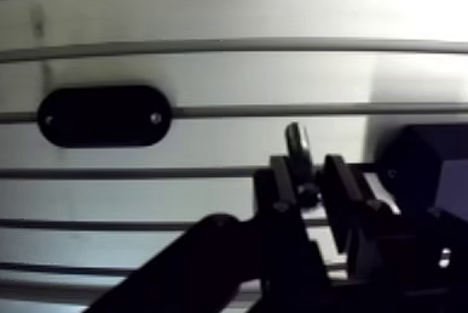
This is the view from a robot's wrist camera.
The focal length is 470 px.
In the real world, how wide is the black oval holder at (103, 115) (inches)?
About 1.8 in across.

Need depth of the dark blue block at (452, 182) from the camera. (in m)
Its depth is about 0.291 m.

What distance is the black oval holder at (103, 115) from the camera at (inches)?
Estimated at 12.9 in.

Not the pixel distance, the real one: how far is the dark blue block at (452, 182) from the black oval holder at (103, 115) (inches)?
The distance is about 9.9 in.

